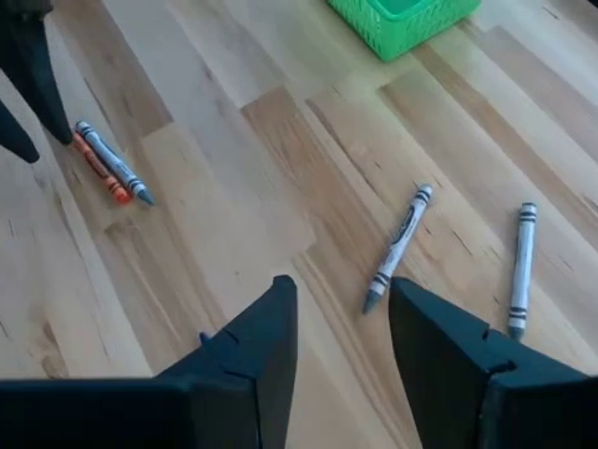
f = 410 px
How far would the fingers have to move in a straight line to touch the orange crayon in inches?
around 9.0 inches
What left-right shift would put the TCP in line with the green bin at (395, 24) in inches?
right: 1.7 inches
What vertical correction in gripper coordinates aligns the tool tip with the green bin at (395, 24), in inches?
up: 3.3 inches
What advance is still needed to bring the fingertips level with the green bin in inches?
around 7.3 inches
